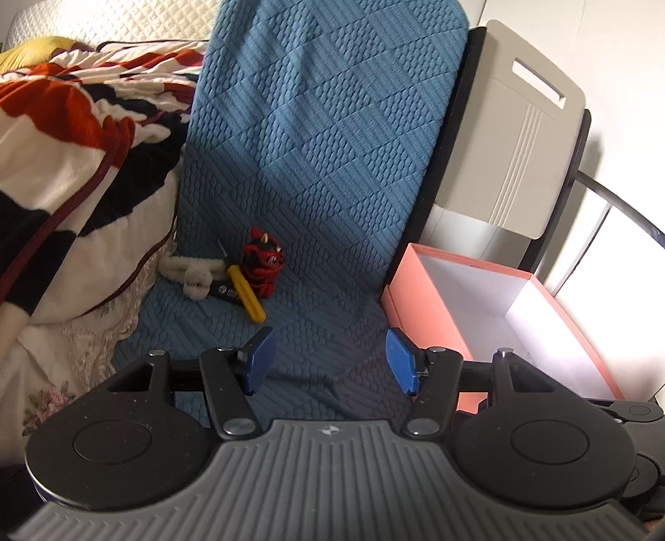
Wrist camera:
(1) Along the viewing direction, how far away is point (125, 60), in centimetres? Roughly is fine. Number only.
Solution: 69
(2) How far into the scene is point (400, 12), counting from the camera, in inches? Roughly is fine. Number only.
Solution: 13
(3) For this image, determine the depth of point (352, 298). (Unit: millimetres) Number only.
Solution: 508
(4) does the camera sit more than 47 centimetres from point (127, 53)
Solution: Yes
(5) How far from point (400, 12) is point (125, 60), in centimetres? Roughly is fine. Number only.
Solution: 90
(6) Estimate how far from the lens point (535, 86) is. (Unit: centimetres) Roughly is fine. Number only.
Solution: 39
